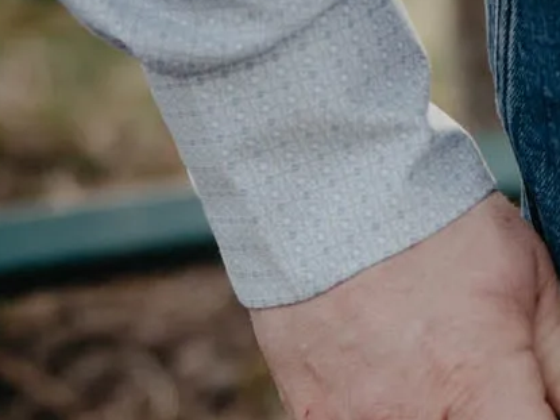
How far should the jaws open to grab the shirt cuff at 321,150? 85 mm
